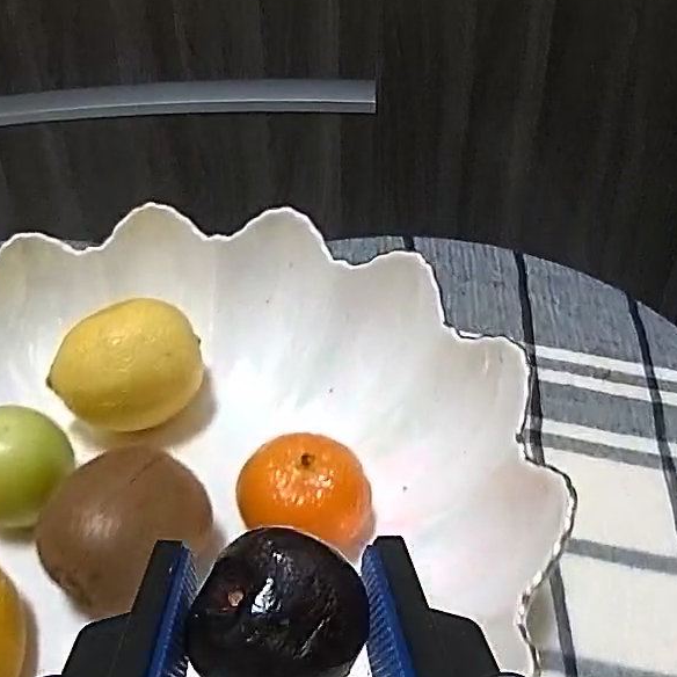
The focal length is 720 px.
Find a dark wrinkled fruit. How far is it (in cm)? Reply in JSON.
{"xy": [281, 614], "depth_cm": 10.4}
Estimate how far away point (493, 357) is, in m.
0.247
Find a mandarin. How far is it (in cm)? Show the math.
Position in the image: (303, 489)
Edges: (242, 468), (374, 508)
Span in the image = √((374 - 242)² + (508 - 468)²) = 138 px
Real span ≈ 4.8 cm
Distance = focal length × real span / span in the image = 720 × 4.8 / 138 = 25.0 cm
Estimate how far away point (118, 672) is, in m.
0.084
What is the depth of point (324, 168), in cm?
77.6
